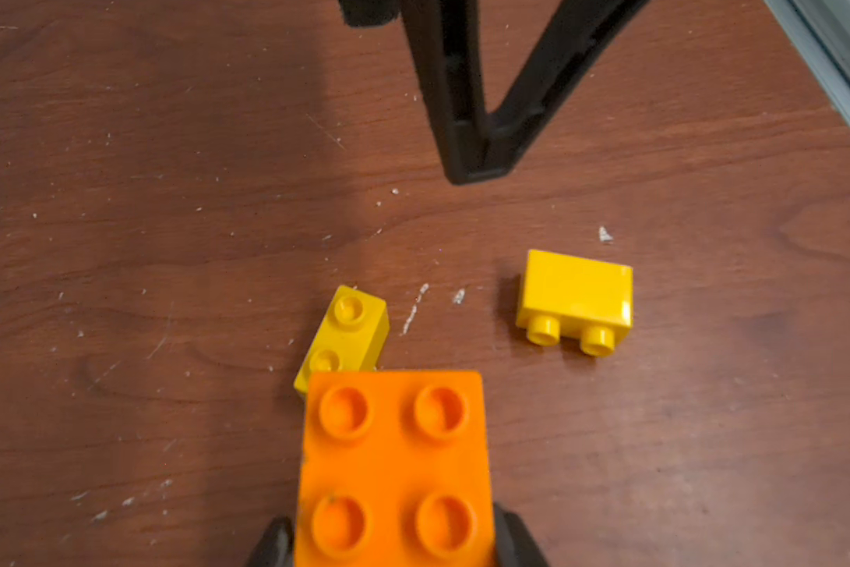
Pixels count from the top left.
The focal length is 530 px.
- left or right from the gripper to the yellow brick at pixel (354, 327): left
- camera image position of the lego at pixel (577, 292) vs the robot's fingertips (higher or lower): higher
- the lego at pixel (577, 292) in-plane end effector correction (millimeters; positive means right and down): 53, -3
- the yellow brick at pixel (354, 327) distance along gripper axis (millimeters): 57
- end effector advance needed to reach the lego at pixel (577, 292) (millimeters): 68
